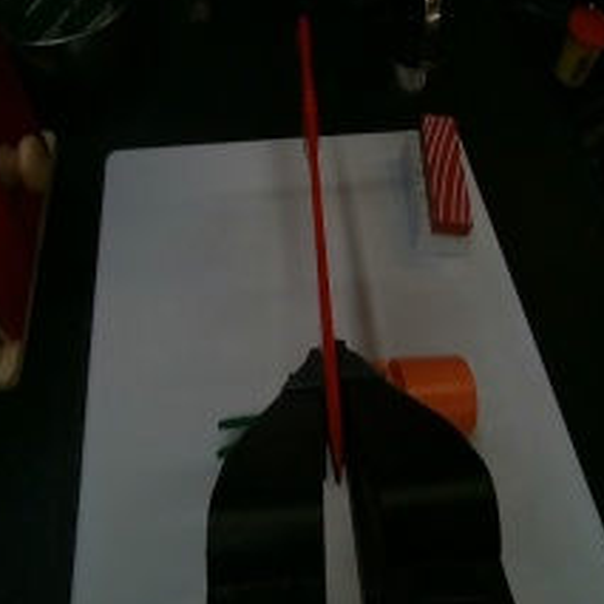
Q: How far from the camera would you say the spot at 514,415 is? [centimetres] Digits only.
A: 26.2
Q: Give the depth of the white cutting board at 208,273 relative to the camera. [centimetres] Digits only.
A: 28.6
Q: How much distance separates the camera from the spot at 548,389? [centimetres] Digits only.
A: 27.0
